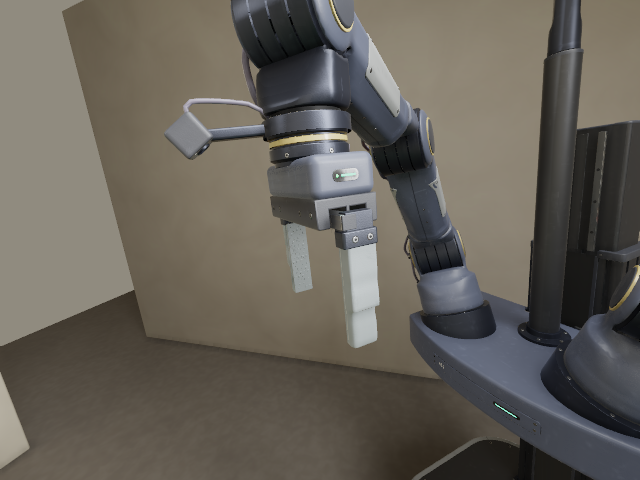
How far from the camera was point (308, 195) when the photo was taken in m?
0.19

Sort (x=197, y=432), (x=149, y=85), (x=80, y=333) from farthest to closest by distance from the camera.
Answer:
(x=80, y=333) > (x=149, y=85) > (x=197, y=432)

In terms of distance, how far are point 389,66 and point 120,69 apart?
5.603 feet

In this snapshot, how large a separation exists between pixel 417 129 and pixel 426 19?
1155 millimetres

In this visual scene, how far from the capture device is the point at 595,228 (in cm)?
56.1

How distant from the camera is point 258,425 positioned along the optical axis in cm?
142.9

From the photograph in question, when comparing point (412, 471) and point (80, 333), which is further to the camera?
point (80, 333)

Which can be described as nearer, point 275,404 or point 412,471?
point 412,471

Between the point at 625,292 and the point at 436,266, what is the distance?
1.092ft

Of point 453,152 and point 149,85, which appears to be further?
point 149,85

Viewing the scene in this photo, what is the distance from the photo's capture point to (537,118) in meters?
1.17

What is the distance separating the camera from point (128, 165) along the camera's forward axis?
6.648 ft

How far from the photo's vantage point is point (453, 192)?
1.35 meters

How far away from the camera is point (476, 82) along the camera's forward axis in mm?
1216

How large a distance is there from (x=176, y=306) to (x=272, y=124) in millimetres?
2339

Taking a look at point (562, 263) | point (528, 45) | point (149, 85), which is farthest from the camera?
point (149, 85)

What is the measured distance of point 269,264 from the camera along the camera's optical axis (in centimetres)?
180.9

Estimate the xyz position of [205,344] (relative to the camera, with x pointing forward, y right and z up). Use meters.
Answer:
(2.192, -0.868, -0.793)

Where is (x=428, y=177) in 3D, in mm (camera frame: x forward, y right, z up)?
(506, 190, 109)

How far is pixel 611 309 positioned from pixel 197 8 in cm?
208.3

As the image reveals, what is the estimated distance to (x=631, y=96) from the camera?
3.488ft

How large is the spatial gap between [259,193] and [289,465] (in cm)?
134.0

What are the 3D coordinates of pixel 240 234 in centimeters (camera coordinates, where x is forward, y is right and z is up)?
(183.1, -50.4, 3.5)
